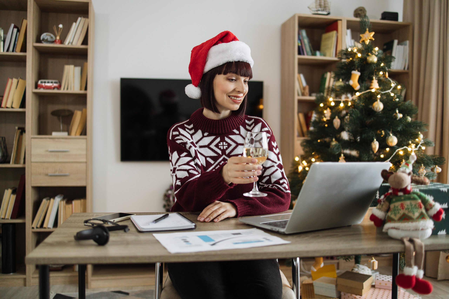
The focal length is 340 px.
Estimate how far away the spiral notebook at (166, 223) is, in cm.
96.5
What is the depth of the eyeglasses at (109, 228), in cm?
92.6
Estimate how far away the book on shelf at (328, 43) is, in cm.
300.4
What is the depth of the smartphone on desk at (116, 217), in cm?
105.8
